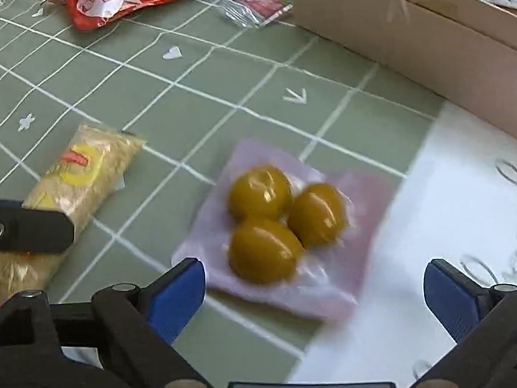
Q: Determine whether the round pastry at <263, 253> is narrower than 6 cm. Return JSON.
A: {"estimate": true}
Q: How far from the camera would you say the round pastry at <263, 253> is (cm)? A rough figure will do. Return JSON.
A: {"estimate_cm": 16}
